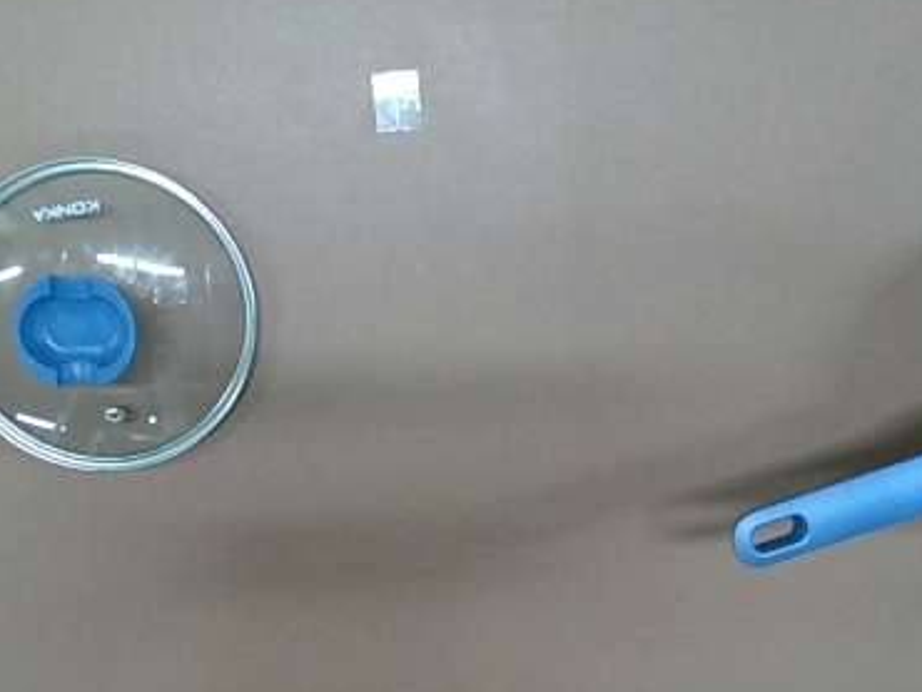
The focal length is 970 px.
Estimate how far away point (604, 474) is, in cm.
55.2
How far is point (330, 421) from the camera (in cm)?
54.1
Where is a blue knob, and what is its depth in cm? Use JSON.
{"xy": [95, 317], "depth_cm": 47.7}
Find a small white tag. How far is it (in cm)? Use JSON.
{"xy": [397, 103], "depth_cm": 50.4}
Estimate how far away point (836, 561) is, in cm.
56.9
